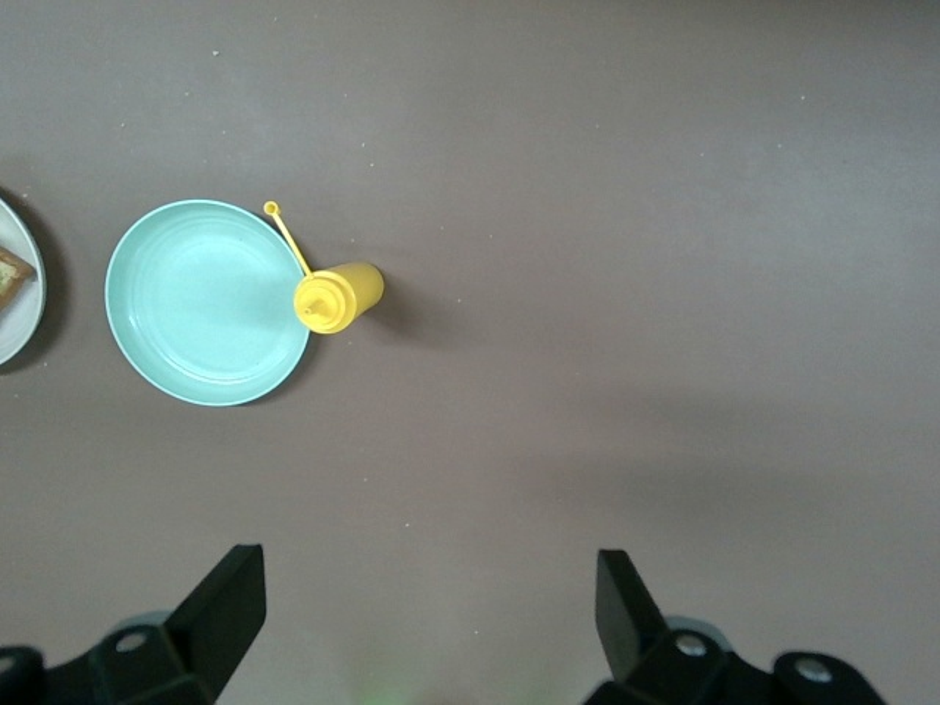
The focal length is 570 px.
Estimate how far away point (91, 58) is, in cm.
52.1
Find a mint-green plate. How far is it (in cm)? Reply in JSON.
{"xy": [200, 282], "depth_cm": 55.6}
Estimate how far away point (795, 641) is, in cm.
63.7
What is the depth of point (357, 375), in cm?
58.0
